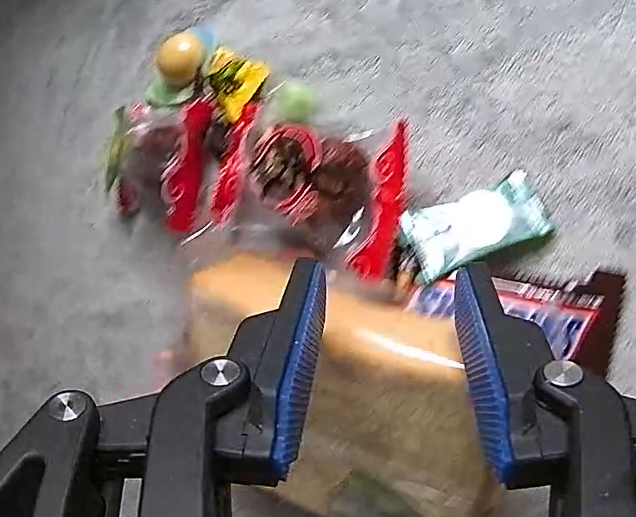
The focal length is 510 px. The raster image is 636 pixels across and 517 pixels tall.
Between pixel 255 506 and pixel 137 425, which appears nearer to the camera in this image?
pixel 137 425

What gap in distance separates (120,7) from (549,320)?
1.046 ft

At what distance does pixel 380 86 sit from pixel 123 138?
12.8cm

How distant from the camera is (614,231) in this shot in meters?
0.143

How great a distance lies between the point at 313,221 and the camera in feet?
0.590

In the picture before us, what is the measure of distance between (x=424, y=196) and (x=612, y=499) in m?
0.137

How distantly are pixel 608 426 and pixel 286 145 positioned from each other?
0.479 ft

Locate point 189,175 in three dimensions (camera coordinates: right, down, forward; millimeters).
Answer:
(-55, -33, 211)

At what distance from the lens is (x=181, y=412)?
7.6 cm

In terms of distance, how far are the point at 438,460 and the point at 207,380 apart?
0.234 feet

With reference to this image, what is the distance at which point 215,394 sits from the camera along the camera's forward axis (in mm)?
80

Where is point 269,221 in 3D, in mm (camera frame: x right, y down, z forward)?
(-21, -15, 216)

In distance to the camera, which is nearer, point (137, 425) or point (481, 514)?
point (137, 425)

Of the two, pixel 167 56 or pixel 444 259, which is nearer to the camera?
pixel 444 259

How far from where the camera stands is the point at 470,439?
0.118 metres

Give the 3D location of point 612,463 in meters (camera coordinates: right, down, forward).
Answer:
(0.039, 0.031, 0.060)

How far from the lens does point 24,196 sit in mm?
348

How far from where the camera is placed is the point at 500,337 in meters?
0.092

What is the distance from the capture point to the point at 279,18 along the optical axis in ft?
0.728

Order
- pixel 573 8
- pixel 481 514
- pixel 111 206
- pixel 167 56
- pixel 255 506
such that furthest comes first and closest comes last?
pixel 111 206 > pixel 167 56 > pixel 255 506 > pixel 573 8 > pixel 481 514

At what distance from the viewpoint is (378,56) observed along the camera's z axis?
19.2cm

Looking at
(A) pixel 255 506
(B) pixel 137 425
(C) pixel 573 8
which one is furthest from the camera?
(A) pixel 255 506
